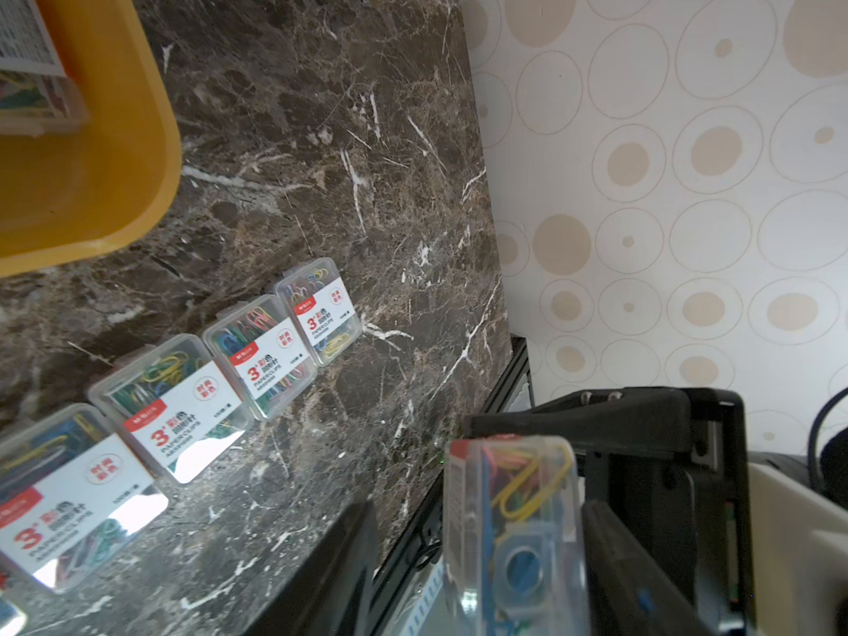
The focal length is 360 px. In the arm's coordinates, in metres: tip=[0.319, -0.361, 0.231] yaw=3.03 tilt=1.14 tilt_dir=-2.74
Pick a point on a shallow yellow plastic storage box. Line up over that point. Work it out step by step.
Shallow yellow plastic storage box: pixel (68, 197)
Where the gripper would land: (150, 422)
Error right in the image ≈ -0.025 m
Error up in the image ≈ 0.105 m
Image right, in the arm's axes = (cos(yaw), sin(yaw)) = (cos(3.03), sin(3.03)) = (-0.994, 0.111)
Image up, in the arm's axes = (-sin(yaw), cos(yaw)) = (-0.111, -0.994)
Move = error right · image right + error up · image up = -0.025 · (-0.994, 0.111) + 0.105 · (-0.111, -0.994) = (0.013, -0.107) m
New position = tip + move = (0.319, -0.361) + (0.013, -0.107) = (0.332, -0.468) m
Length of the move = √(0.013² + (-0.107)²) = 0.108 m
Already lined up (within 0.02 m)? 0.108 ≥ 0.02, so no
